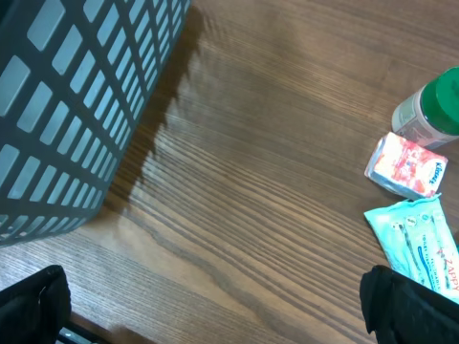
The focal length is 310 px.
**Question:** From the wrist camera view, how far is the teal packet at pixel [408, 225] from the fingertips?
**Answer:** 0.310 metres.

